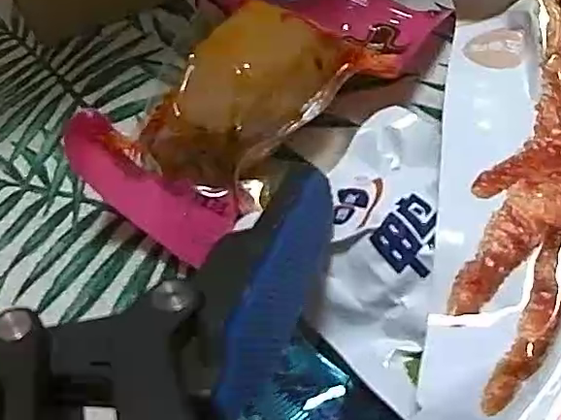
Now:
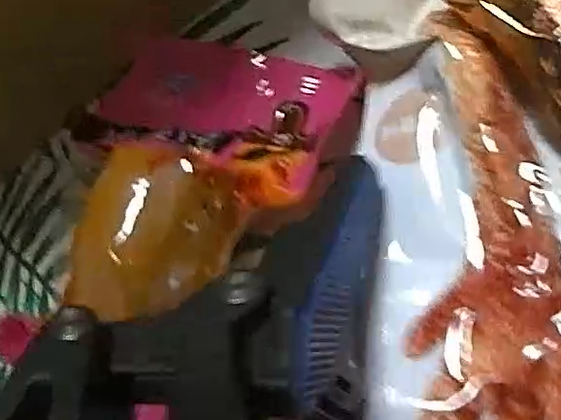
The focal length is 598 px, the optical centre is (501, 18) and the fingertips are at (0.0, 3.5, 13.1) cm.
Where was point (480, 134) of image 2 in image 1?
[551, 61]
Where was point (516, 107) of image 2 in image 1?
out of view
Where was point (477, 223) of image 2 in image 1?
[538, 120]
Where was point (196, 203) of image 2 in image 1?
[313, 54]
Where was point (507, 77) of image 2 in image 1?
out of view
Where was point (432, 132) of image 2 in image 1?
[512, 54]
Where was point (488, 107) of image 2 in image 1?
out of view
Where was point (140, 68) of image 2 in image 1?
out of view
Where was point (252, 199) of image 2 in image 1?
[354, 67]
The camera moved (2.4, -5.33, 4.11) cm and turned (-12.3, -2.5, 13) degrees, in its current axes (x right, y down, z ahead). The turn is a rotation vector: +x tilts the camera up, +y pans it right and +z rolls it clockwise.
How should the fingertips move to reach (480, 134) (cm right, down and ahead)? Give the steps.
In image 1: (551, 61)
Lens distortion: small
With the camera's turn undone = (551, 61) rotated by (12.3, 2.5, -13) degrees = (572, -83)
Disparity in y = -83 - 134 = -217 px
Pixels from centre = -83 - 18 = -101 px
Depth = (focal length * move down - pixels from centre * move ahead) / disparity = (598 * (-5.33) - (-101) * 4.11) / (-217) = (-3187.34 - (-415.11)) / (-217) = -2772.23 / (-217) = 12.8 cm
Right of the camera = (x - centre x) * depth / focal length = (480 - 501) * 12.8 / 598 = -0.4 cm
Down from the camera = (y - centre y) * depth / focal length = (134 - 18) * 12.8 / 598 = 2.5 cm
Offset = (right, down, depth) - fingertips = (-0.4, 2.5, 12.8) - (0.0, 3.5, 13.1) = (-0.4, -1.0, -0.3) cm
Would closing now pinch that exact spot? yes
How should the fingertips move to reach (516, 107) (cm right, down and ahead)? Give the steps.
In image 1: out of view, so can't triangulate
Depth by eye ~ 13.0 cm
Right of the camera = (x - centre x) * depth / focal length = (516 - 501) * 13.0 / 598 = 0.3 cm
Down from the camera = (y - centre y) * depth / focal length = (107 - 18) * 13.0 / 598 = 1.9 cm
Offset = (right, down, depth) - fingertips = (0.3, 1.9, 13.0) - (0.0, 3.5, 13.1) = (0.3, -1.6, -0.1) cm
Would closing now pinch that exact spot? maybe
